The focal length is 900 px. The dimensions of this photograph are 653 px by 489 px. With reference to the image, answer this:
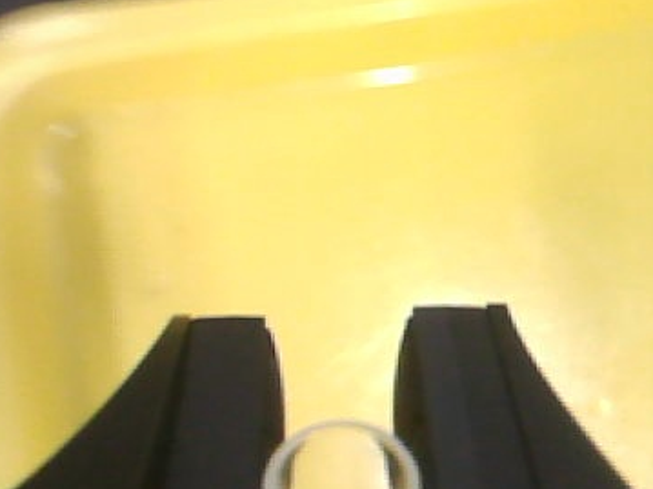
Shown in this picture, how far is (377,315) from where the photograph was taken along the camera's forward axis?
268mm

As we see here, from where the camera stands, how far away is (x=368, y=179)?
0.27 meters

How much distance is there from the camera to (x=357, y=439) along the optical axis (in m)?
0.21

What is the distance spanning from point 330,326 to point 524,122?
88 millimetres

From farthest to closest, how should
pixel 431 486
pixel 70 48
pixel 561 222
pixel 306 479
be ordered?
pixel 561 222
pixel 70 48
pixel 306 479
pixel 431 486

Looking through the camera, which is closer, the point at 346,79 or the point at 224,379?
the point at 224,379

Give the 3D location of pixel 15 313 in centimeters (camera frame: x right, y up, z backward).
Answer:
(-7.7, -1.7, -22.6)

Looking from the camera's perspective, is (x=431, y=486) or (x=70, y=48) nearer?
(x=431, y=486)

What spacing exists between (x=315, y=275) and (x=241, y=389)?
0.562 ft

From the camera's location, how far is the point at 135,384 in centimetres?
9.6

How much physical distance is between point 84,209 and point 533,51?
145mm

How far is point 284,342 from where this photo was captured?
26.3 centimetres

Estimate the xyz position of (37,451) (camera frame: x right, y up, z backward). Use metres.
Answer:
(-0.069, -0.049, -0.223)

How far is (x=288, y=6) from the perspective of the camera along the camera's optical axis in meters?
0.23

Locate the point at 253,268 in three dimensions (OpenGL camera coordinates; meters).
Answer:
(-0.021, -0.007, -0.263)

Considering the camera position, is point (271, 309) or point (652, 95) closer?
point (271, 309)

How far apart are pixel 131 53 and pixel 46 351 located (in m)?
0.08

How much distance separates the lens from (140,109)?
254mm

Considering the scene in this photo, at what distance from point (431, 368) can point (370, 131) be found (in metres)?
0.18

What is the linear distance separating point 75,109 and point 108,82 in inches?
0.52

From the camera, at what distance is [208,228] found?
26.1 centimetres

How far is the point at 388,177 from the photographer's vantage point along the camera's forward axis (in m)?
0.27

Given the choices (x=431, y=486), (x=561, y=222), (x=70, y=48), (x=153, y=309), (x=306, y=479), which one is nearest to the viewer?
(x=431, y=486)
